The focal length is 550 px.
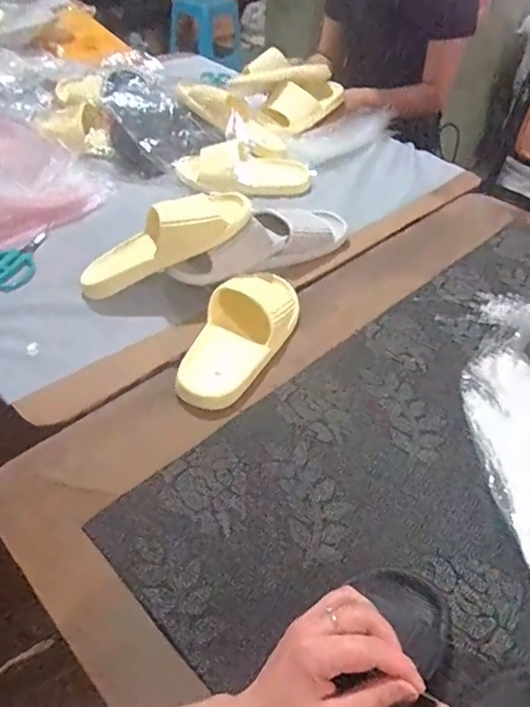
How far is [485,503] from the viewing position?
568 mm

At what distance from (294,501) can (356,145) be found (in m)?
0.831

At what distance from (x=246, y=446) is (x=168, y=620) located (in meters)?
0.198

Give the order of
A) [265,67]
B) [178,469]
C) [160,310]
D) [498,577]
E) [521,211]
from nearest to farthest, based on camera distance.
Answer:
[498,577], [178,469], [160,310], [521,211], [265,67]

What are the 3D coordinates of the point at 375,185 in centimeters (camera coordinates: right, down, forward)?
(21.7, -32.8, 107.3)

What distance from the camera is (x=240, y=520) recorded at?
1.786 ft

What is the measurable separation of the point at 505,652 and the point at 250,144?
2.769 ft

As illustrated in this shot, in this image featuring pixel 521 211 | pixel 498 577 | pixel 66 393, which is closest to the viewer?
pixel 498 577

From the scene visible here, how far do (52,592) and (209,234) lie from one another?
1.490 ft

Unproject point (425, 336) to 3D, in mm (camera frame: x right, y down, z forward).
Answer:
(218, -23, 746)

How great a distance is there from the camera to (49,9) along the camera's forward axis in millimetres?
1403

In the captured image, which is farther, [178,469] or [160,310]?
[160,310]

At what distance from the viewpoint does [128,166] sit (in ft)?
3.275

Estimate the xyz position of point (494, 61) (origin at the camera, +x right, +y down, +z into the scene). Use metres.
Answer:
(0.939, -1.194, 2.251)

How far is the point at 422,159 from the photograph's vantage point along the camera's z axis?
111.4 centimetres

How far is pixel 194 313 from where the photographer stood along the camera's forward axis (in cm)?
75.0

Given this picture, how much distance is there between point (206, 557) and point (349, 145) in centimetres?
89.9

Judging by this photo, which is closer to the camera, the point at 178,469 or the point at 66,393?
the point at 178,469

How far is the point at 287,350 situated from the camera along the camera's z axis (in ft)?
2.382

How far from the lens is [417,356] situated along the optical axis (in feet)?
2.369

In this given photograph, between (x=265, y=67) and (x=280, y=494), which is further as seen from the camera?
(x=265, y=67)

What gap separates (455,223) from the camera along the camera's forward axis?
0.959 meters

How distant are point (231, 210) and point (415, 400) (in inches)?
13.38
